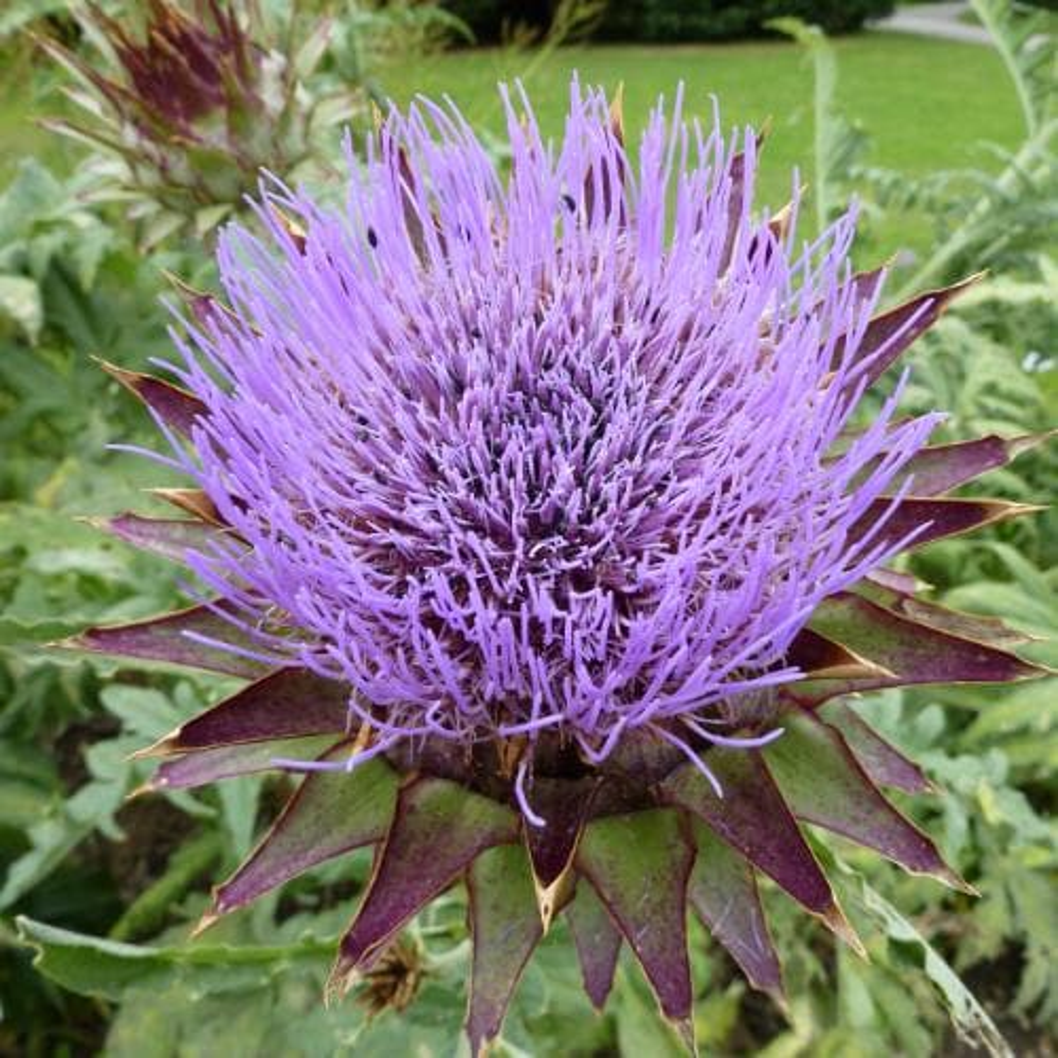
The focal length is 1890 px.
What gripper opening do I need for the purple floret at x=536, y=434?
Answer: approximately 3.5 inches
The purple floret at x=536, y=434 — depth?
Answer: approximately 10.2 inches
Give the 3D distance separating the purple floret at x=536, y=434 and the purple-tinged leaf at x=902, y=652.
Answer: approximately 2.3 inches
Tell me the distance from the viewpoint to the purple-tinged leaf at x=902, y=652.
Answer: approximately 9.9 inches
